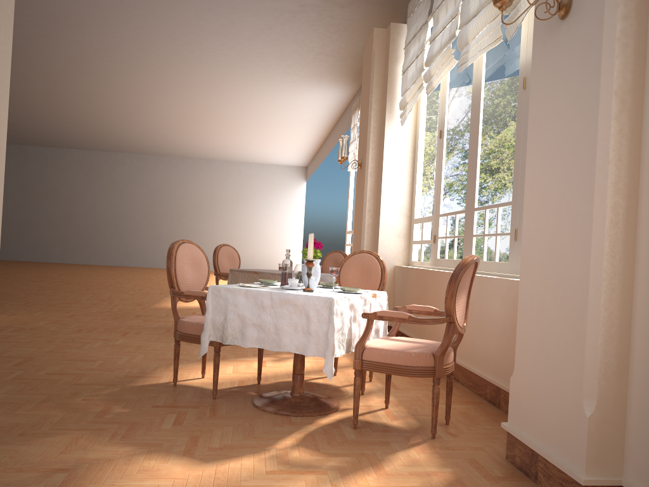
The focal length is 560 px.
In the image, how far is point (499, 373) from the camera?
347cm

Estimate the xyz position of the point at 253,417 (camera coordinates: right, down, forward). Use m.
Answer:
(-0.38, 0.89, 2.99)

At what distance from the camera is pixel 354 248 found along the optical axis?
6720 mm

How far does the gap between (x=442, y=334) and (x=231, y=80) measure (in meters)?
7.56

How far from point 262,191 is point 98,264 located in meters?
6.32

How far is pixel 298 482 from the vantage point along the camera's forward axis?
219cm

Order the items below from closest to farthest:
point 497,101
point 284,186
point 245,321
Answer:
1. point 245,321
2. point 497,101
3. point 284,186

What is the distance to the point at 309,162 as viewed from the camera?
19504mm

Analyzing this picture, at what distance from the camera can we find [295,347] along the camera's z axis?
113 inches

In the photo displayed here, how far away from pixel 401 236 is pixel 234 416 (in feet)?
11.8

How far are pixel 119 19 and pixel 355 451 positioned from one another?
7.41 m

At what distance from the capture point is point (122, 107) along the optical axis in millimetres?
13103

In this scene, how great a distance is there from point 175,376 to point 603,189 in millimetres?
2681

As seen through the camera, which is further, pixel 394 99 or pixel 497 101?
pixel 394 99

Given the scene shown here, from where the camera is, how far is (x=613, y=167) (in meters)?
1.99

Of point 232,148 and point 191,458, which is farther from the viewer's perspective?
point 232,148

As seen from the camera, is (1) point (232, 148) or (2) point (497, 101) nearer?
(2) point (497, 101)

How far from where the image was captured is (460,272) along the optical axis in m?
2.75

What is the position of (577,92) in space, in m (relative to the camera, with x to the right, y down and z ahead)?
(0.97, -0.61, 2.16)

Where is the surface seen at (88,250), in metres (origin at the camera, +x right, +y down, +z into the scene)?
(-8.28, 0.02, 19.72)

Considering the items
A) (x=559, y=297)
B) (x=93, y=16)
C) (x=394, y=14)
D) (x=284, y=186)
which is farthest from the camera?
(x=284, y=186)

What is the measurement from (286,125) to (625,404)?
41.6 feet

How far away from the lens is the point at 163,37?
850 cm
